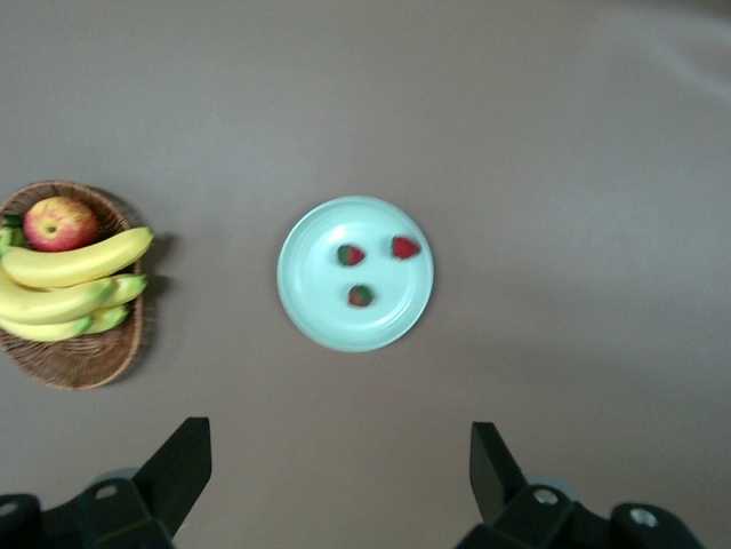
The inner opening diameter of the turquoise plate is 19.0 cm.
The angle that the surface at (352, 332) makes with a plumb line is 63°.
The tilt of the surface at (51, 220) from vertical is 79°.
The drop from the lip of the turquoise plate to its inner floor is 2.0 cm.
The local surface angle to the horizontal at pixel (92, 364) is 30°.
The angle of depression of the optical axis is 83°.
